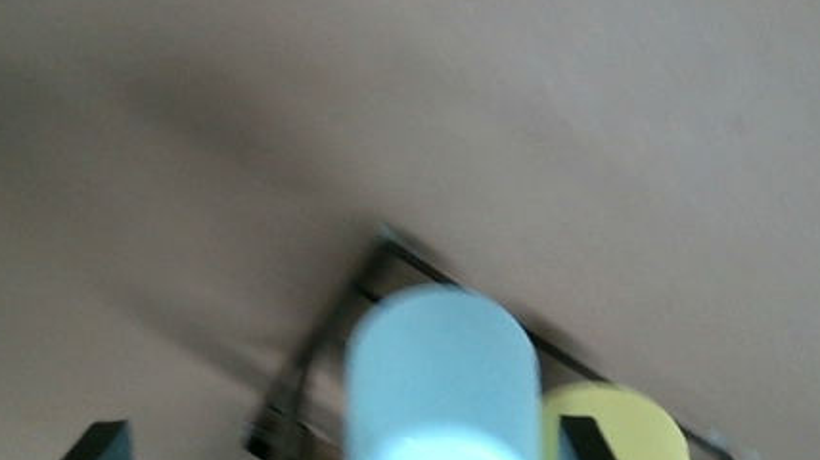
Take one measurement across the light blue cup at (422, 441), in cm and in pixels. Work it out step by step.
Real size ≈ 6.0 cm
Opposite edges: (347, 441), (539, 441)
Size in the image = 539 − 347 = 192 px
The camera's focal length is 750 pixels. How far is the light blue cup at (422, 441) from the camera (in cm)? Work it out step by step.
Depth = focal length × real size ÷ size in the image = 750 × 6.0 ÷ 192 = 23.4 cm
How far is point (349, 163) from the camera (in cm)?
36.2
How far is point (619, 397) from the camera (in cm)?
30.1
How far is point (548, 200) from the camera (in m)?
0.367
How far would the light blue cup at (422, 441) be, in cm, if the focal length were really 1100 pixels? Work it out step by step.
Depth = focal length × real size ÷ size in the image = 1100 × 6.0 ÷ 192 = 34.4 cm
